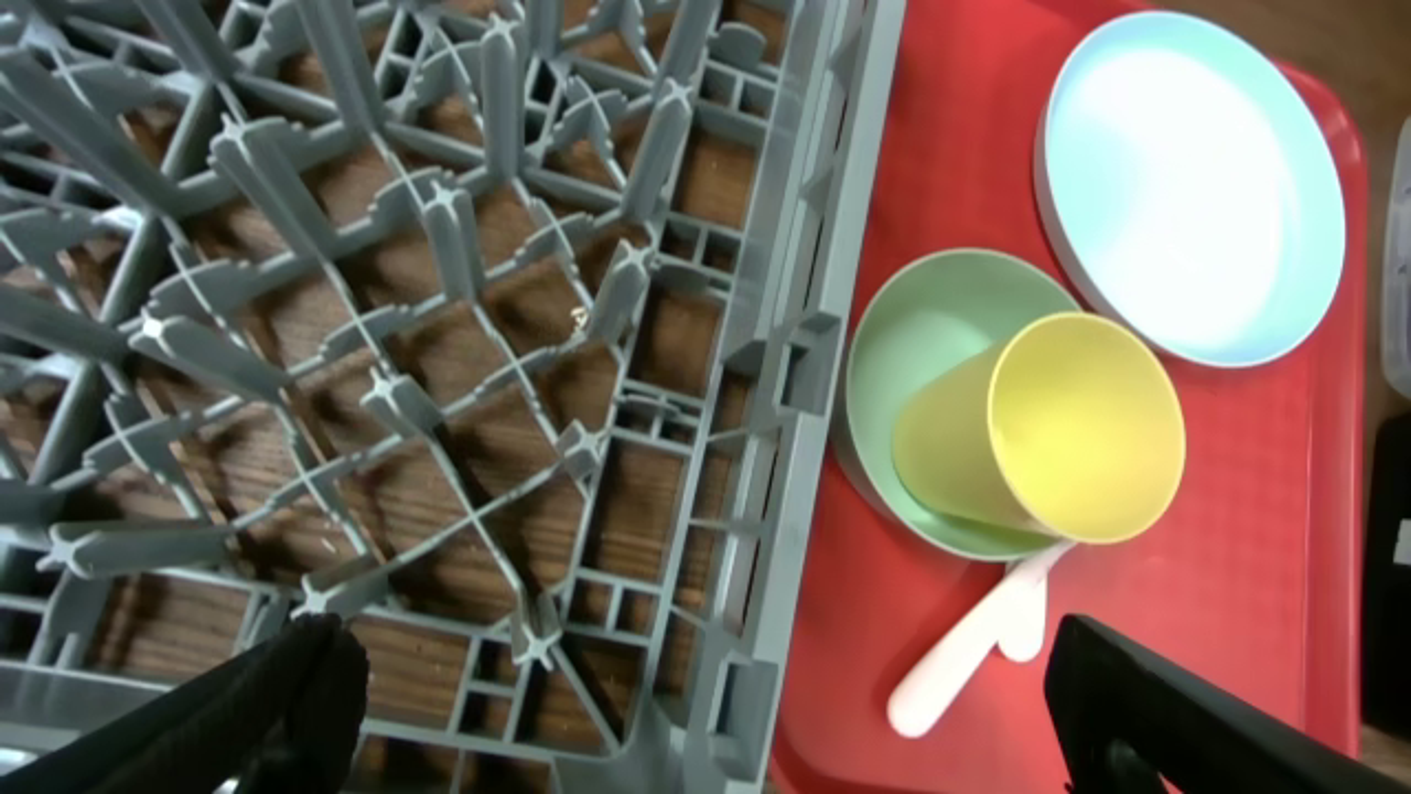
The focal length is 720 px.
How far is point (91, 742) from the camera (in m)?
0.062
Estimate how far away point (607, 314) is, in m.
0.231
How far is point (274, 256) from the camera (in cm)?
25.9
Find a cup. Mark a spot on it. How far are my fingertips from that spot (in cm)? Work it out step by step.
Where the fingertips would meet: pixel (699, 652), depth ≈ 9.5 cm
Cup: pixel (1041, 433), depth ≈ 27.6 cm
Forward = object depth − fingertip depth = 27.6 − 9.5 = 18.1 cm
Right of the fingertips ≈ 13.1 cm
Down from the fingertips ≈ -2.1 cm
Distance = √(forward² + right² + down²) = √(18.1² + 13.1² + (-2.1)²) = 22.4 cm
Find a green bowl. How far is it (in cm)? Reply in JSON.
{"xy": [957, 301], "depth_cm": 30.3}
